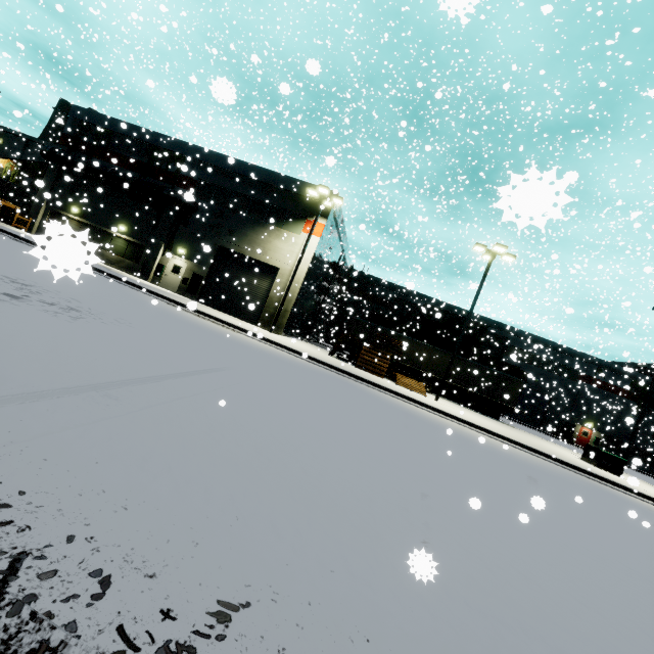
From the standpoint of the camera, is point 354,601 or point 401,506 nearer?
point 354,601

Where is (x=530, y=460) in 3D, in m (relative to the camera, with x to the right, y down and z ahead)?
(7.90, 5.17, 12.68)

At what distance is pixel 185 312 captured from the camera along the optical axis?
642 inches

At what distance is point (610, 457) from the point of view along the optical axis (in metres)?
18.0

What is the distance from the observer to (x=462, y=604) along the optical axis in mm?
2689

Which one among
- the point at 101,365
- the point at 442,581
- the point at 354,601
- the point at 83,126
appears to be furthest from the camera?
the point at 83,126

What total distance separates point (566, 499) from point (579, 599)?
5.97m

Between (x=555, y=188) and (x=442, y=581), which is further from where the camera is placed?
(x=442, y=581)

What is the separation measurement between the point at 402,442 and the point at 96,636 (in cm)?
652

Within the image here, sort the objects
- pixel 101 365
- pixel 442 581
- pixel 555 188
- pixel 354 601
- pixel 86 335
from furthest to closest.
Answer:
1. pixel 86 335
2. pixel 101 365
3. pixel 442 581
4. pixel 354 601
5. pixel 555 188

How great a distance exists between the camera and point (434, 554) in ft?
10.7

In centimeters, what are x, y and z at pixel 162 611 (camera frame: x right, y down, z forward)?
(-85, 148, 170)

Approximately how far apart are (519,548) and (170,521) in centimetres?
431

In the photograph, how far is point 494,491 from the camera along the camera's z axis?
6.38 meters

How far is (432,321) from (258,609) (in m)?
32.8

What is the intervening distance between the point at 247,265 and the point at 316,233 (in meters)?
5.60

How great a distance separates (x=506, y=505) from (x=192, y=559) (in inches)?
226

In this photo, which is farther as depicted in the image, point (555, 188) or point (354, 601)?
point (354, 601)

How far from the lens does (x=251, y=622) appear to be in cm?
182

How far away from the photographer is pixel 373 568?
267 centimetres

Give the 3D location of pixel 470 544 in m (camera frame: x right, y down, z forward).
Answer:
(1.67, 2.52, 3.79)

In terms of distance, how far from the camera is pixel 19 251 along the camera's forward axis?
46.3ft

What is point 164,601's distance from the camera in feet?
5.76
